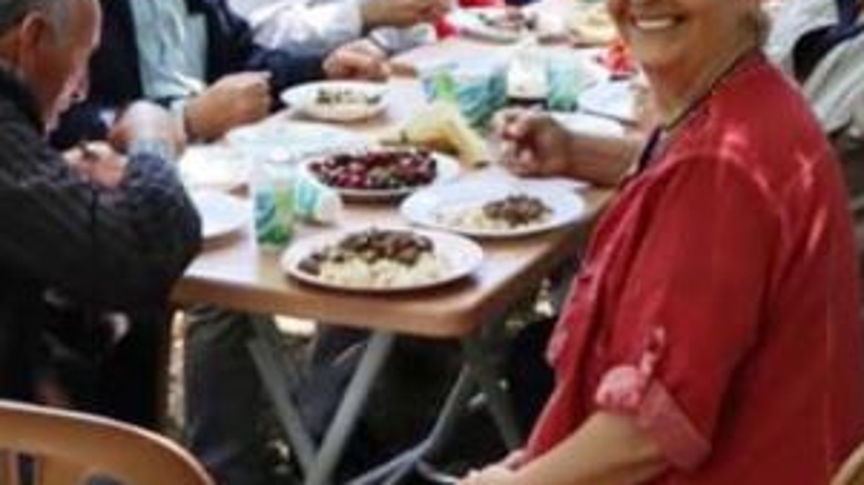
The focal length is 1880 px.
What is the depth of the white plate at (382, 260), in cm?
275.3
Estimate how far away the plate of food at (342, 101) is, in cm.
368.1
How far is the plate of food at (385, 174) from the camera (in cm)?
312.5
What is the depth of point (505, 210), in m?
2.96
